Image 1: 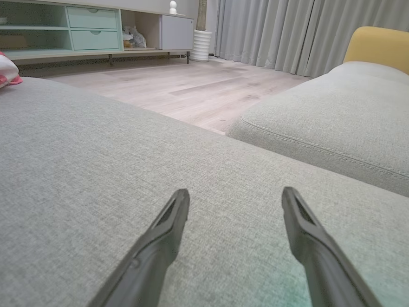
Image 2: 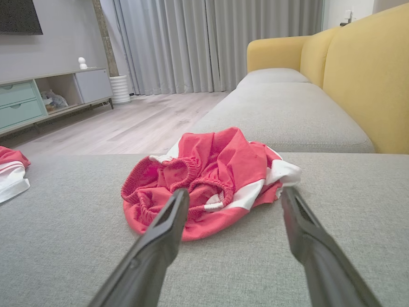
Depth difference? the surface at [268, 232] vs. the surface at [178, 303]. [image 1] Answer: By about 1.4 inches.
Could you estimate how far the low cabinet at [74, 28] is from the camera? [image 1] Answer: About 73.0 inches from the camera.
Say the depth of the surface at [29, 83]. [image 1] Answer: About 14.1 inches from the camera.
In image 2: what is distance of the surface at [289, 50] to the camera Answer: Roughly 100.1 inches.
